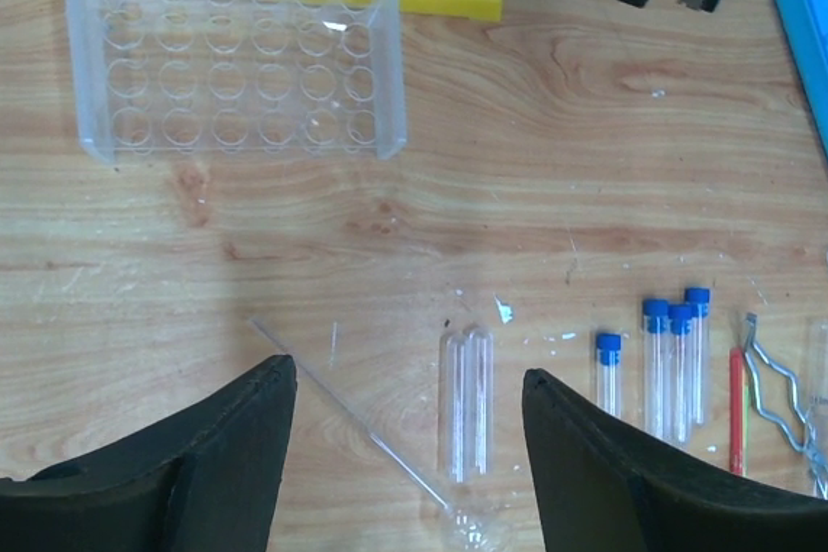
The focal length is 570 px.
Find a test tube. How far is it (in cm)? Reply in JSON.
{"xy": [695, 294], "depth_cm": 33.2}
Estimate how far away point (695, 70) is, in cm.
33.7
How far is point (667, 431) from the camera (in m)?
0.336
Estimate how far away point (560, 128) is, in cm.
31.3
